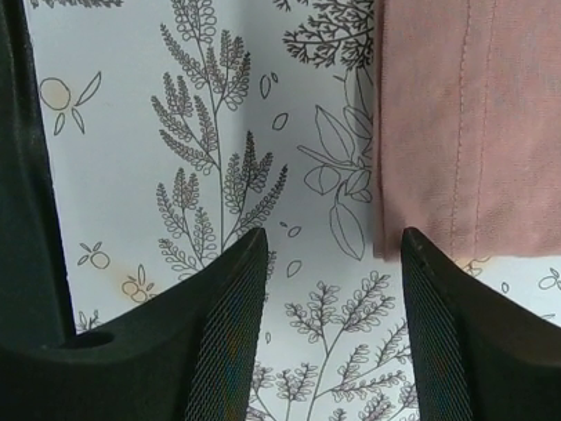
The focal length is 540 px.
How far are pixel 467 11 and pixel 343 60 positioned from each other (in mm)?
33

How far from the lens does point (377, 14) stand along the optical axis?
0.127 m

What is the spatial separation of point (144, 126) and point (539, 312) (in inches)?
5.29

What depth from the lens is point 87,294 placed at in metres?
0.177

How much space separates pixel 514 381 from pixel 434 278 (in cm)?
5.2

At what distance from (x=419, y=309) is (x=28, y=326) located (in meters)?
0.133

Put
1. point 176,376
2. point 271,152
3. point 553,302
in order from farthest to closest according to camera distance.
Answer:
point 553,302, point 271,152, point 176,376

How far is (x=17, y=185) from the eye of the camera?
15.9cm

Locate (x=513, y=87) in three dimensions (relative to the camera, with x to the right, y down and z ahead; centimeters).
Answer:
(6.0, -3.2, 13.4)

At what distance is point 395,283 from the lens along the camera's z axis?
0.551ft

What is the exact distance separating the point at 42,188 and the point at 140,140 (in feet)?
0.109

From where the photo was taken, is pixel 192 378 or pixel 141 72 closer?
pixel 192 378

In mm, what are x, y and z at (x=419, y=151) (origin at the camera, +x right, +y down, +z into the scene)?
(38, -16, 145)

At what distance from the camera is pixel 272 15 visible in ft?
0.424

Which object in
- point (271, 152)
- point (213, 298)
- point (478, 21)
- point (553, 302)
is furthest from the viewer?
point (553, 302)

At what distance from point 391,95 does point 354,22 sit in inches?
0.84

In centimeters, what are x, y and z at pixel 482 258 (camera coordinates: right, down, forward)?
(6.2, 1.5, 16.2)

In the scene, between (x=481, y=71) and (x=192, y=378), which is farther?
(x=481, y=71)

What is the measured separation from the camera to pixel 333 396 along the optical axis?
195 mm

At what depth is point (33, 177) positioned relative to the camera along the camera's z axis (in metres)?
0.157

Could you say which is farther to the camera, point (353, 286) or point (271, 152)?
point (353, 286)

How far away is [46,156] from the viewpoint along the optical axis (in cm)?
15.4

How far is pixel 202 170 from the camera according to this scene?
152mm
